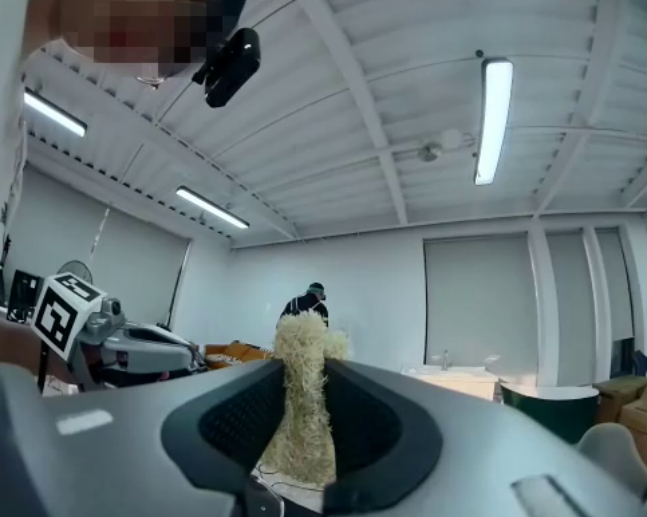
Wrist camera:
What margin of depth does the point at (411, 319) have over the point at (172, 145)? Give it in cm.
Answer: 87
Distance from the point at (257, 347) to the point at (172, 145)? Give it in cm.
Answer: 324
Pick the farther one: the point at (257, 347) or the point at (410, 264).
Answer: point at (257, 347)
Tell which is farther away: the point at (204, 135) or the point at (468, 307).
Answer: point at (468, 307)
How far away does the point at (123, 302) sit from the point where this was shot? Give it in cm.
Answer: 250
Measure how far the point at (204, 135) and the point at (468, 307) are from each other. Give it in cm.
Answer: 363
